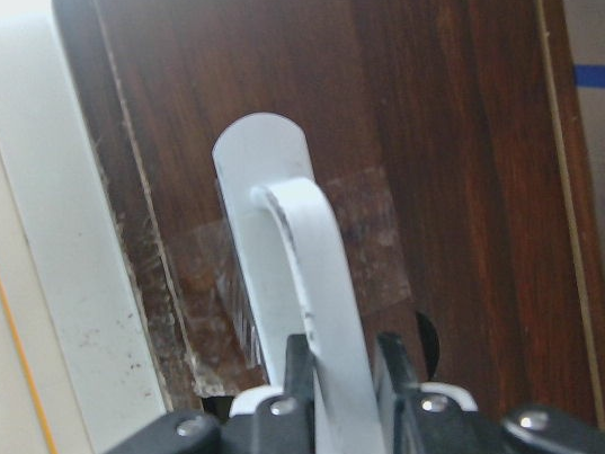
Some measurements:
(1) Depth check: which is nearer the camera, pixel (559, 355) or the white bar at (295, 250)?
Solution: the white bar at (295, 250)
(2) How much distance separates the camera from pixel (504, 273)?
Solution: 23.3 cm
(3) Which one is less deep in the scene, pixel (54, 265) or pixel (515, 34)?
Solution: pixel (54, 265)
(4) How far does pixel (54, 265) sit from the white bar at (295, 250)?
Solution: 9.6 cm
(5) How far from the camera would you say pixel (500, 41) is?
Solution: 22.3 cm
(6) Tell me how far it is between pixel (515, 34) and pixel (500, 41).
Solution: 0.8 cm
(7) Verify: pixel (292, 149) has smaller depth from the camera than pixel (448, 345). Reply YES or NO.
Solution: YES
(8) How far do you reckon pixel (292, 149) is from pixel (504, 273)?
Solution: 12.4 cm
